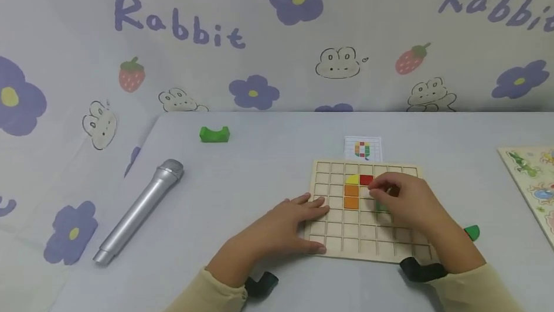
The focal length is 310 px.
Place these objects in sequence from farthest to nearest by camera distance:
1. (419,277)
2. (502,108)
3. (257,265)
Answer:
(502,108)
(257,265)
(419,277)

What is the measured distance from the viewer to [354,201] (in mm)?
580

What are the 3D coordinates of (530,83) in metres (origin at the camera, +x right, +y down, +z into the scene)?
(0.595, -0.188, 0.666)

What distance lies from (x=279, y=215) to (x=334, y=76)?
14.37 inches

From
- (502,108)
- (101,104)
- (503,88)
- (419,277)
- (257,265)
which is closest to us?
(419,277)

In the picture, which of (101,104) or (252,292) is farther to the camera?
(101,104)

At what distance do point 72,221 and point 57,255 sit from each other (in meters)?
0.060

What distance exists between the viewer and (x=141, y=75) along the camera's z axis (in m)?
0.707

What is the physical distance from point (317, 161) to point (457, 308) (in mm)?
363

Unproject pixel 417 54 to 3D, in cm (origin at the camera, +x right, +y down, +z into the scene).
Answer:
(29.8, -23.8, 61.6)

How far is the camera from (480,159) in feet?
3.668

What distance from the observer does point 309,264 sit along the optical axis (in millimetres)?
513

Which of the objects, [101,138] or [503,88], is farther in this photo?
[503,88]

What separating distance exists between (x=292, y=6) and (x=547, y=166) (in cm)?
60.7

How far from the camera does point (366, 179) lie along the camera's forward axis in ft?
1.988

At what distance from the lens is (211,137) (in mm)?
722

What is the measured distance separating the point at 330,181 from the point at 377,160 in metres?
0.119

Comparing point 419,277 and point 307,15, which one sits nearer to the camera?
point 419,277

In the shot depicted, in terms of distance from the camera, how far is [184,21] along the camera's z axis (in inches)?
23.36

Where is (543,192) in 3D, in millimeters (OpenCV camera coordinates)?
(498, 77, 542)

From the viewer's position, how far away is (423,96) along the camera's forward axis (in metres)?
0.729

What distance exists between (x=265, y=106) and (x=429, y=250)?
19.79 inches

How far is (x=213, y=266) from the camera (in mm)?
456
